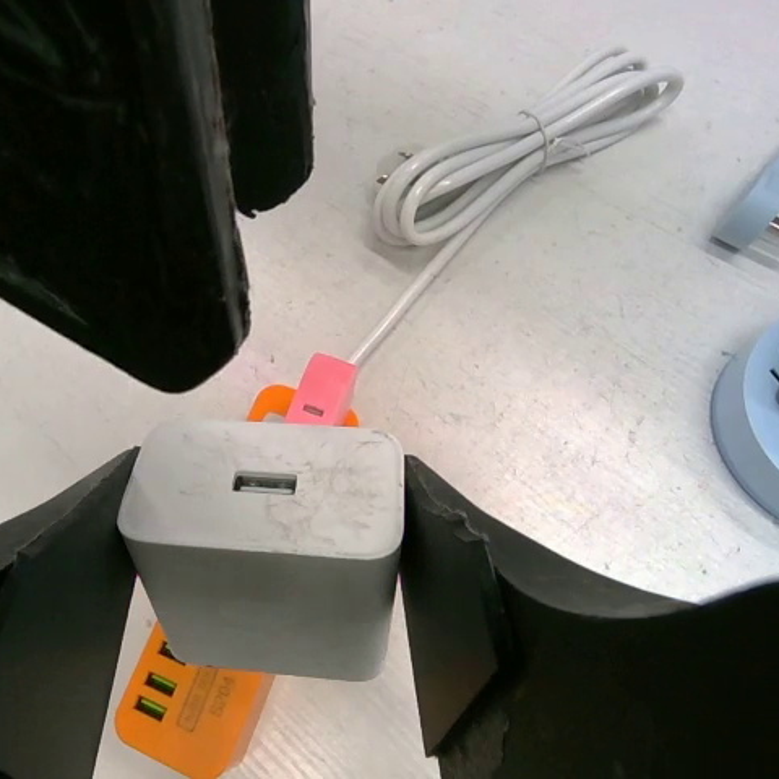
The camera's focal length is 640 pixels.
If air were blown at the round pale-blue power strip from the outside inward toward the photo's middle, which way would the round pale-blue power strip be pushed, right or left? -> Left.
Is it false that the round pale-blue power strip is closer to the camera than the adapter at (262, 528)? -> Yes.
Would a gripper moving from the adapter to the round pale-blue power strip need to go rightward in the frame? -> Yes.
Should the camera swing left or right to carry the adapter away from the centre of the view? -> Right.
